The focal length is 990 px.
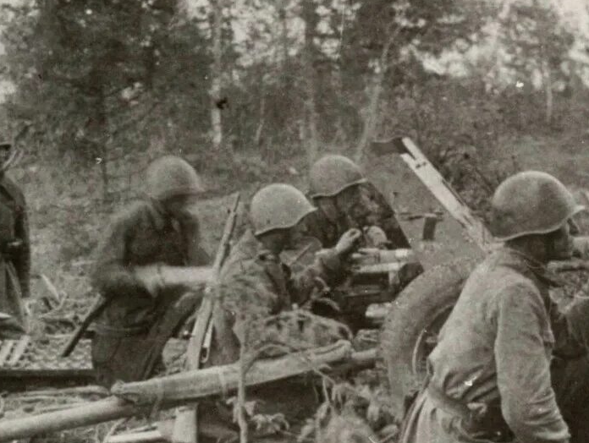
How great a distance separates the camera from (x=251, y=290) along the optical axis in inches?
176

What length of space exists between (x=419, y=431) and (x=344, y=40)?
20.5 feet

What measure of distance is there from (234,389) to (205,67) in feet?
17.2

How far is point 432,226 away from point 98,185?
16.0ft

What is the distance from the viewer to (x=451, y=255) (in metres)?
5.44

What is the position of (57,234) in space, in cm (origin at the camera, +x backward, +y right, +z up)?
(-946, -223, -13)

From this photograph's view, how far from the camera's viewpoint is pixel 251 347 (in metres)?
4.25

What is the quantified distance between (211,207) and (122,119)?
1391 mm

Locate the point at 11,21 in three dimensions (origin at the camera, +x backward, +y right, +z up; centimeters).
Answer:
(-863, -242, 171)

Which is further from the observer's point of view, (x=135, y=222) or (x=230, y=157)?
(x=230, y=157)

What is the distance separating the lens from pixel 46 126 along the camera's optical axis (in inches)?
354

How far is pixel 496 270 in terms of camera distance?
3.57 m

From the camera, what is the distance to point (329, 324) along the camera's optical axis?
4695 mm

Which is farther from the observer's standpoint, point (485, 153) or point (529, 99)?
point (529, 99)

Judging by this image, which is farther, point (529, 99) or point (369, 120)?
point (529, 99)

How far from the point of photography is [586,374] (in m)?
3.99

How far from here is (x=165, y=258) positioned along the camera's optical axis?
5790 mm

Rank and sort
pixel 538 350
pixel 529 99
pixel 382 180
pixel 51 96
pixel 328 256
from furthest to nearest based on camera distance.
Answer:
pixel 529 99
pixel 51 96
pixel 382 180
pixel 328 256
pixel 538 350

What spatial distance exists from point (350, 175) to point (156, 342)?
151 centimetres

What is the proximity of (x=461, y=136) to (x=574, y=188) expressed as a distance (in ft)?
7.89

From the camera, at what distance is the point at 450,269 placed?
16.0 ft

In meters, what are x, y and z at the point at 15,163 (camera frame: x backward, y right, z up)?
(-9.26, -2.57, 0.53)

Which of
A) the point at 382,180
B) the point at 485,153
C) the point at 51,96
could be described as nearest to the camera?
the point at 382,180
